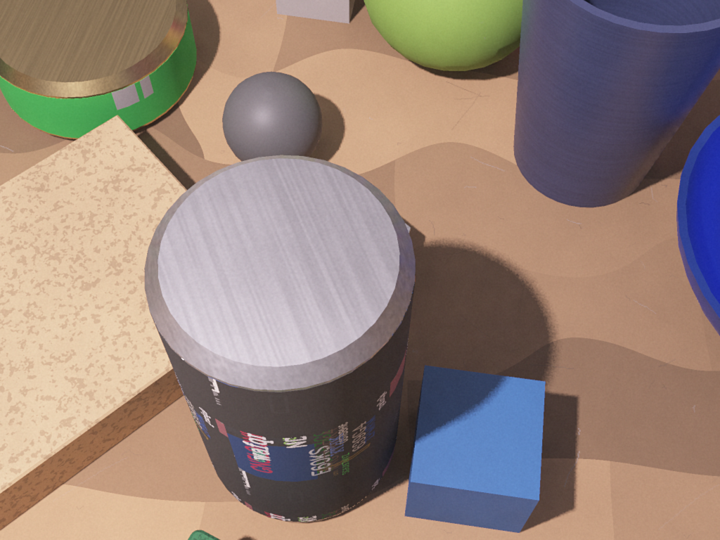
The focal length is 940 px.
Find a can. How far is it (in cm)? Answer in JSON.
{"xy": [287, 328], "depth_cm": 21.6}
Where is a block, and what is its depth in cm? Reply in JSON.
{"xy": [476, 449], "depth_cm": 28.8}
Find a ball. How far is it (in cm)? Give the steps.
Location: (272, 117)
Endpoints: (222, 118), (320, 111)
Span in pixels = sqrt((320 - 222)**2 + (118 - 111)**2) = 98 px
Actual span ~ 3.8 cm
Distance from the camera = focal length * actual span / span in pixels = 940 * 3.8 / 98 = 36.4 cm
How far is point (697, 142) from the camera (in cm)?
34.1
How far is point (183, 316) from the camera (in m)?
0.217
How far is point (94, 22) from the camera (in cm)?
38.0
